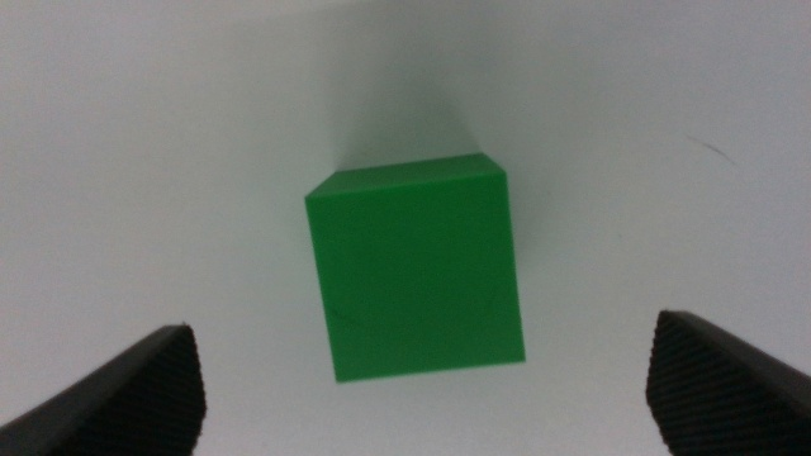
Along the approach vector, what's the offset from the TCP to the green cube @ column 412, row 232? roughly 2.8 centimeters
